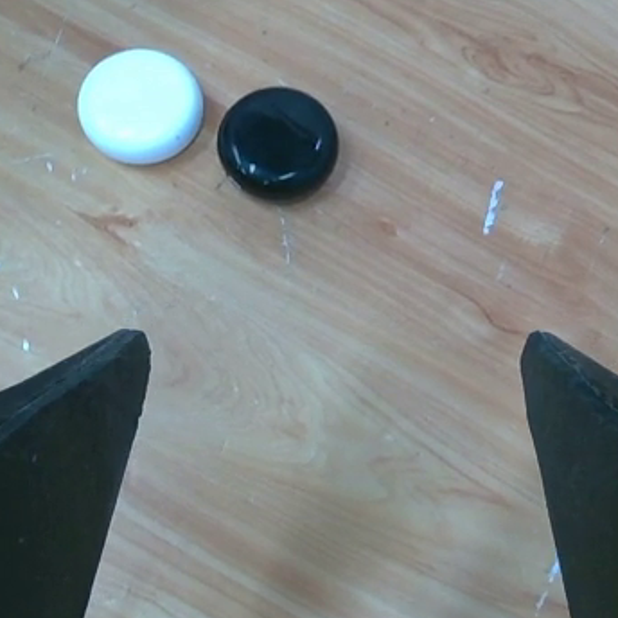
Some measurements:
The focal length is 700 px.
### With the origin at the black disc and x increasing to the right in the image, is the white puck's x coordinate negative or positive?
negative

### Swiping on a touchscreen showing this image from the black disc straight over to the white puck, would the swipe go left or right?
left

